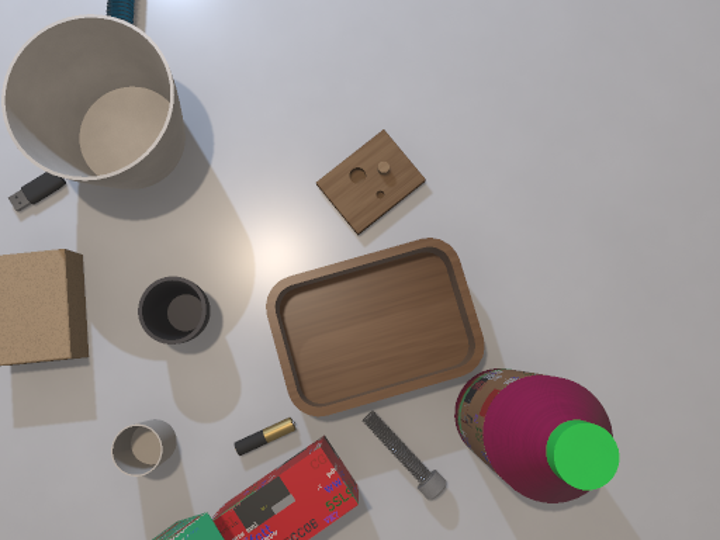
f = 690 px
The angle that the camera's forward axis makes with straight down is 6 deg.
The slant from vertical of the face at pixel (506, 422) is 29 deg.
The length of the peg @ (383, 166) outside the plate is 0.009 m.
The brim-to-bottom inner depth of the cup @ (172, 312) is 0.038 m.
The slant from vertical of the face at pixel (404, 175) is 90 deg.
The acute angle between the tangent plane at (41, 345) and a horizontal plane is 0 deg.
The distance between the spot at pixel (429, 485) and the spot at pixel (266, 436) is 0.119 m.
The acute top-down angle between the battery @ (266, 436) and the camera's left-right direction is 24 deg.
